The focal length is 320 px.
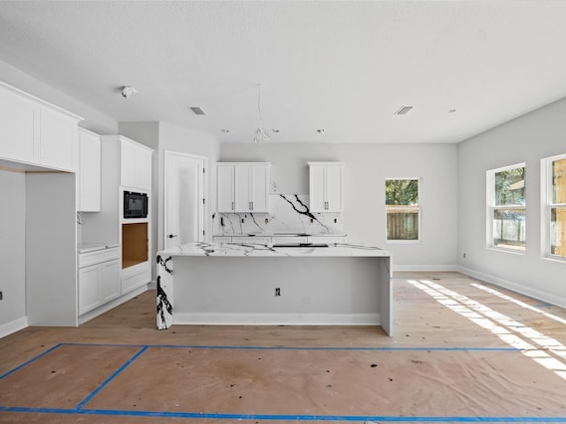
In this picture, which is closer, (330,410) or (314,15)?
(330,410)

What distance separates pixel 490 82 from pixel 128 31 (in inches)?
148

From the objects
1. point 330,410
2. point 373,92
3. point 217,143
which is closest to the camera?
point 330,410

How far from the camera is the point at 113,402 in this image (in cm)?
218

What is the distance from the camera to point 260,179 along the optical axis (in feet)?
21.3

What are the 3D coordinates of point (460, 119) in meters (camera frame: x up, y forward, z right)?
(1.48, 5.09, 2.86)

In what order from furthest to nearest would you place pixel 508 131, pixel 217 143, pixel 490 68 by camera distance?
pixel 217 143
pixel 508 131
pixel 490 68

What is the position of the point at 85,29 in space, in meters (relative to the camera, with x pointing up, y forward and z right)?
(1.50, 2.69, -1.62)

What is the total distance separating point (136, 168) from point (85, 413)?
3489mm

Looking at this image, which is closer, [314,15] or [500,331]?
[314,15]

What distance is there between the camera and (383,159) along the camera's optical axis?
22.5 ft

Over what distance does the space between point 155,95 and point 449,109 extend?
407 cm

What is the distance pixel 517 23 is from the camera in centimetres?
249

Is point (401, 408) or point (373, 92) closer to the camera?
point (401, 408)

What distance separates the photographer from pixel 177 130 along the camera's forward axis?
5.67 metres

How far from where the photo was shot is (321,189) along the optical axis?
6.55 metres

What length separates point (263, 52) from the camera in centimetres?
299

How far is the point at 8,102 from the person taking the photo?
110 inches

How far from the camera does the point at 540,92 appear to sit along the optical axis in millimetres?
3888

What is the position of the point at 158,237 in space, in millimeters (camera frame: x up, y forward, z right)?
(-420, 5370, -2042)

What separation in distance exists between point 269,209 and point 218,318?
326 cm

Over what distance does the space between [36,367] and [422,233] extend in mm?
6539

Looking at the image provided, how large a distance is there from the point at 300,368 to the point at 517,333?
239 centimetres
